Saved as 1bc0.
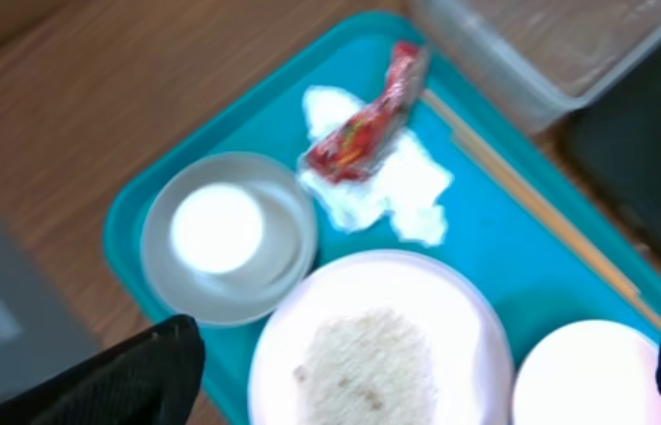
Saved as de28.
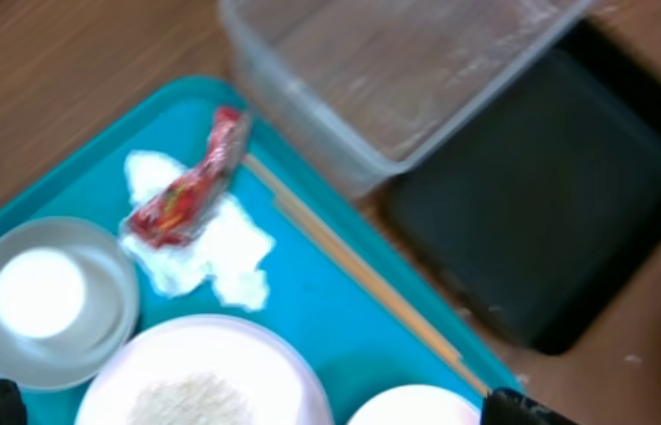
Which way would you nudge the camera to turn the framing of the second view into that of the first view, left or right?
Left.
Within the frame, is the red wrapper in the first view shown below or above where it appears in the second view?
Above.
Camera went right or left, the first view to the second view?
Right.
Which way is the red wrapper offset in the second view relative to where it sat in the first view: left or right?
Left.
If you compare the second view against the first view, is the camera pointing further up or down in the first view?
Down.
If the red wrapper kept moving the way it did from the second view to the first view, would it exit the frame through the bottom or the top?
The top.
